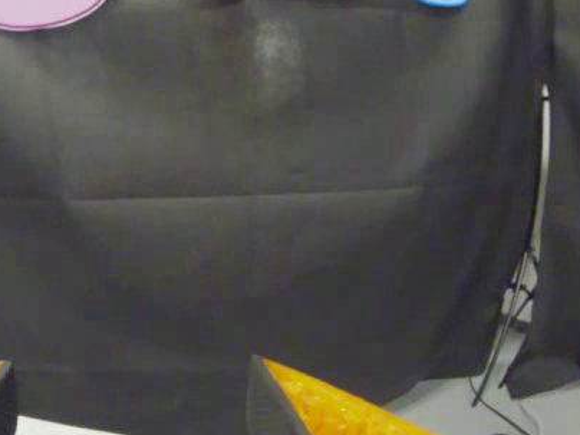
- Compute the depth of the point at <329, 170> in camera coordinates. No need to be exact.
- 78 centimeters
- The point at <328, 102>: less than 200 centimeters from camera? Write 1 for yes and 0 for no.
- 1
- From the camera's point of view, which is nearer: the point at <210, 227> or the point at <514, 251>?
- The point at <210, 227>
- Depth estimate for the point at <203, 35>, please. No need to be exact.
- 67 centimeters
